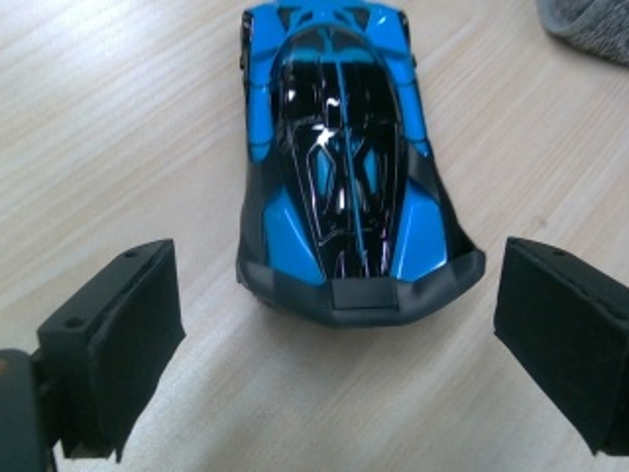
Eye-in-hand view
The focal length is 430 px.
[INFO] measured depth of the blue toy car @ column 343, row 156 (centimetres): 13.4
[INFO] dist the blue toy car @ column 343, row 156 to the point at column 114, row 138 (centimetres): 9.6
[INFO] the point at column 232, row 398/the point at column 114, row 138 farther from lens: point at column 114, row 138
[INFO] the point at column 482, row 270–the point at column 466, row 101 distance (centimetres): 9.7
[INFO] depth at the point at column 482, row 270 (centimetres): 12.3
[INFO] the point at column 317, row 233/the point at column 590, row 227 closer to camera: point at column 317, row 233
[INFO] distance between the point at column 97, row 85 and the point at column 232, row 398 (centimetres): 14.1
